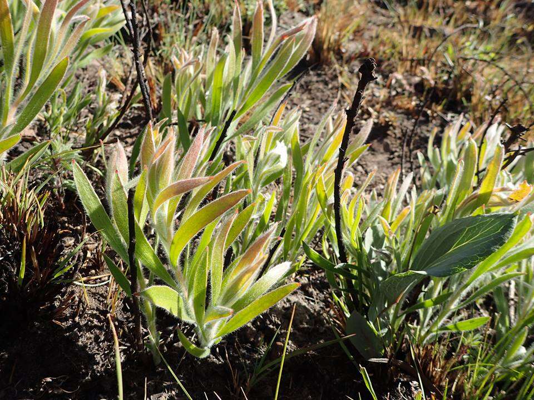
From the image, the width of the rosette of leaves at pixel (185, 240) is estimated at 0.173m.
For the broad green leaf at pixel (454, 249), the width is 0.040m.
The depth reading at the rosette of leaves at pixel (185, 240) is 0.538m.
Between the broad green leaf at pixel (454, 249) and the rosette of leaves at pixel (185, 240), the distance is 0.223m.
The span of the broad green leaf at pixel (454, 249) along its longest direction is 0.127m.
